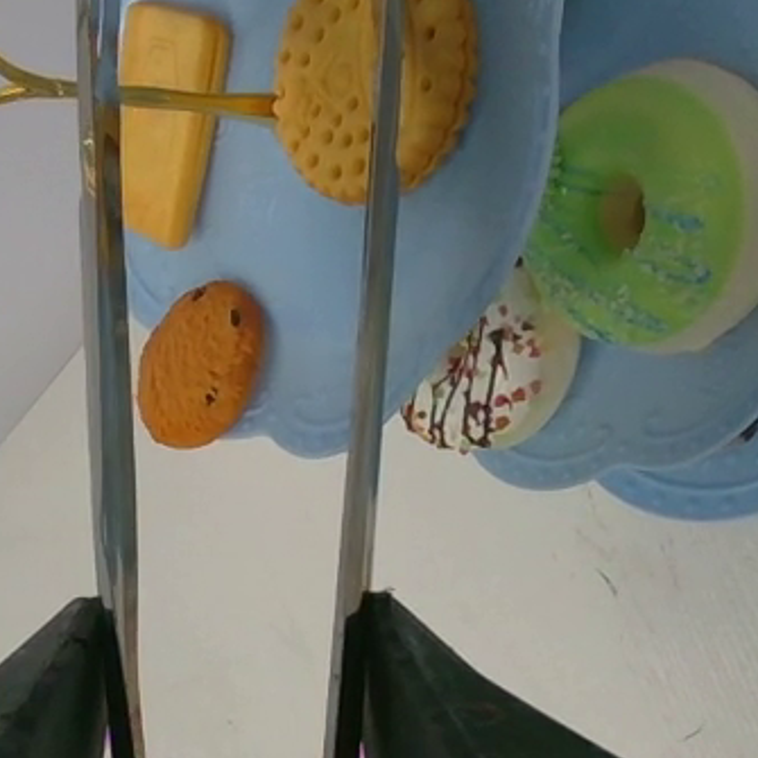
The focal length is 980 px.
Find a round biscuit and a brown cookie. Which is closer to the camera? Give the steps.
Round biscuit: pixel (313, 59), depth ≈ 19.6 cm
Brown cookie: pixel (200, 363), depth ≈ 23.6 cm
Comparison: 19.6 < 23.6
Closer to the camera: round biscuit
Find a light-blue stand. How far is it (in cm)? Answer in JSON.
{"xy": [460, 216], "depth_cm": 17.8}
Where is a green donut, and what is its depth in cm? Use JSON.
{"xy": [655, 207], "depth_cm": 22.0}
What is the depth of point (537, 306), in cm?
26.6
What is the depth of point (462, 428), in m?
0.288
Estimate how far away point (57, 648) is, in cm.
11.5
